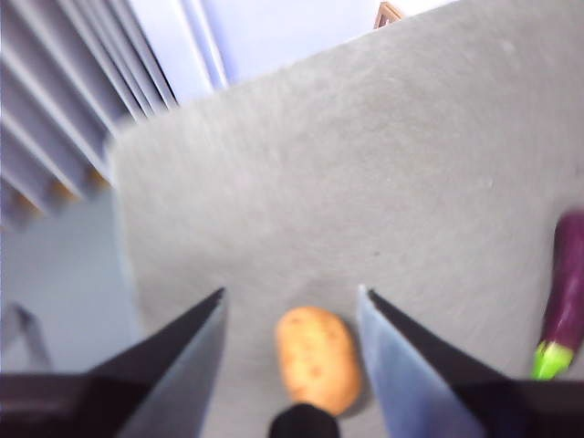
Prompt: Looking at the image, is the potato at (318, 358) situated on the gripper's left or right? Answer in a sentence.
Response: With respect to the fingers, the potato at (318, 358) is located on the right.

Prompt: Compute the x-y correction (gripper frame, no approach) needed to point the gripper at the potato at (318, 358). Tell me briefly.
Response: Move the gripper 1.6cm to the right and 15.7cm down.

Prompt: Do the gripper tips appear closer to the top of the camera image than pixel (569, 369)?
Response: Yes.

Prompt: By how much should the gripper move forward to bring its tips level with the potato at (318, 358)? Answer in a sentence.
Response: The axial distance from the jaws to the potato at (318, 358) is 15.7cm.

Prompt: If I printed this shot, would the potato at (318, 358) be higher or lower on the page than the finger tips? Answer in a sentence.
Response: The potato at (318, 358) is lower in the shot.

